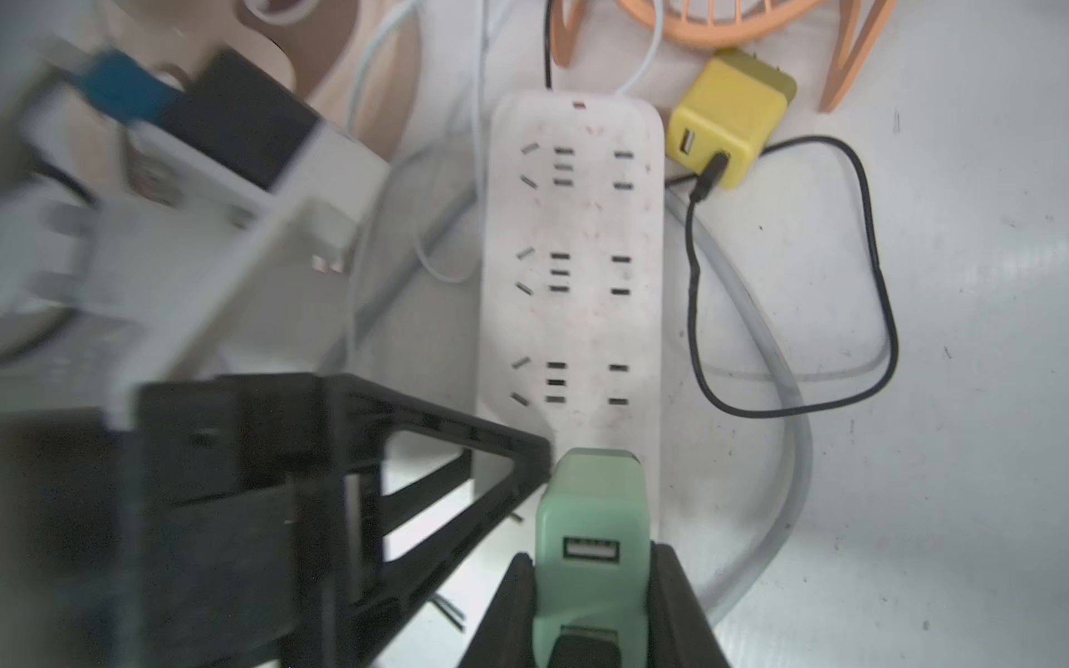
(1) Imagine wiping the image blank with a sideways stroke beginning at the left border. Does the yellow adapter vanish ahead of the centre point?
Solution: No
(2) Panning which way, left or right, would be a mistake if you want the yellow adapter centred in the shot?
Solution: Left
